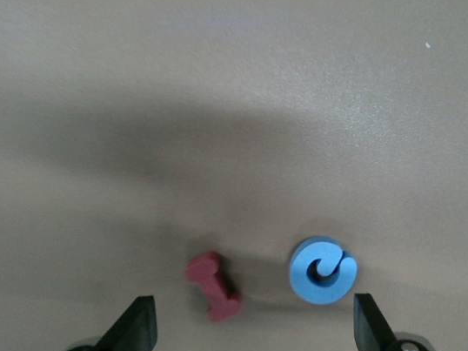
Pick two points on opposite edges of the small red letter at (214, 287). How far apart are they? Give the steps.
Actual size ≈ 3.4 cm
Opposite edges: (197, 256), (229, 316)
Apparent size = √((229 - 197)² + (316 - 256)²) = 68 px
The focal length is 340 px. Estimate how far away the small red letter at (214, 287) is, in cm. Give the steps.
Depth = focal length · actual size / apparent size = 340 · 3.4 / 68 = 17.0 cm
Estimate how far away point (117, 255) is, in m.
0.16
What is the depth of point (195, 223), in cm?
16.4
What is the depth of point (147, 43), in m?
0.15
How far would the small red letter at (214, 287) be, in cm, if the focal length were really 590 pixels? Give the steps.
Depth = focal length · actual size / apparent size = 590 · 3.4 / 68 = 29.5 cm
